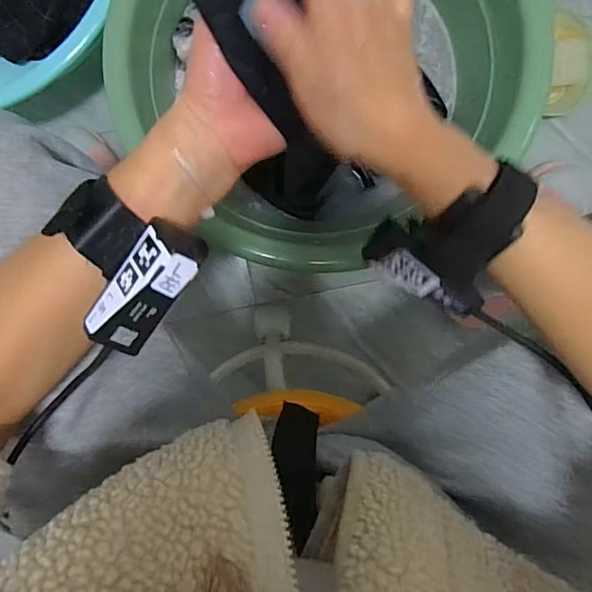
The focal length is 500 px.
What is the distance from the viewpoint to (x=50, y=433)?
12.87 inches

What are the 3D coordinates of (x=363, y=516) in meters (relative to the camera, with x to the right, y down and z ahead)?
(0.029, 0.099, 0.260)

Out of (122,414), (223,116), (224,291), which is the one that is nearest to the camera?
(223,116)

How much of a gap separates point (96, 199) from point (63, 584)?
16.1cm

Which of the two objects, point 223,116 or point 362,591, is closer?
point 362,591

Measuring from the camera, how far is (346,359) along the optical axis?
0.662m

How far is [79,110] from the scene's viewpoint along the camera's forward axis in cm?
70.8

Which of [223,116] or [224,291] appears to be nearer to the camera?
[223,116]

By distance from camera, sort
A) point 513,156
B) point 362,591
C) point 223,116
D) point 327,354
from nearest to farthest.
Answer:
point 362,591, point 223,116, point 513,156, point 327,354

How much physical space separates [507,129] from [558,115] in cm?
23.5

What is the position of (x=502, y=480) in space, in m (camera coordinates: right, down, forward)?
(0.138, 0.121, 0.388)

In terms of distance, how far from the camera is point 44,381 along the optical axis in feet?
0.917

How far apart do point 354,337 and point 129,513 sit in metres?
0.560

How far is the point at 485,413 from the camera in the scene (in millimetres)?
389

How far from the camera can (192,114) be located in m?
0.249

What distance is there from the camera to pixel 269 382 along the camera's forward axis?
615 mm

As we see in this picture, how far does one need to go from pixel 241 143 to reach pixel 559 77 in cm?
64.2

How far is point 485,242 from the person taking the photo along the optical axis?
29.1 centimetres

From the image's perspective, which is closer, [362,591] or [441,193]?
[362,591]

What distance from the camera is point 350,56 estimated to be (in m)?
0.245

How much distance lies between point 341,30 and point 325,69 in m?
0.024

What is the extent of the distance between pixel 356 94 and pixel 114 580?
0.778ft

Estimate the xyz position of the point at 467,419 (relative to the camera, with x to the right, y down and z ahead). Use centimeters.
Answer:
(12.0, 8.4, 39.9)
